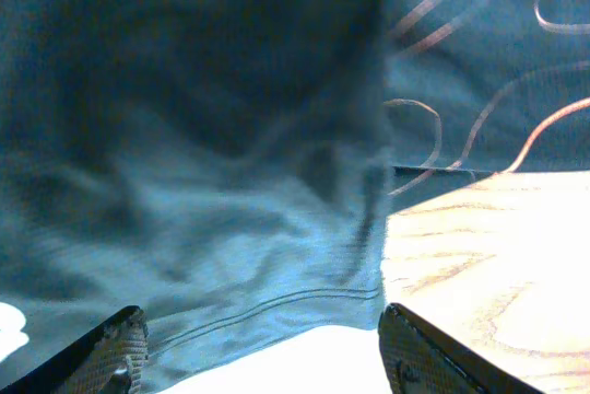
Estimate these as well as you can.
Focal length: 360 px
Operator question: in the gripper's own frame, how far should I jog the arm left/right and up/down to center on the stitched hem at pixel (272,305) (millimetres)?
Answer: right: 4 millimetres, down: 31 millimetres
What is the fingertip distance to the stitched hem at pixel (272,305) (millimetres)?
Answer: 51 millimetres
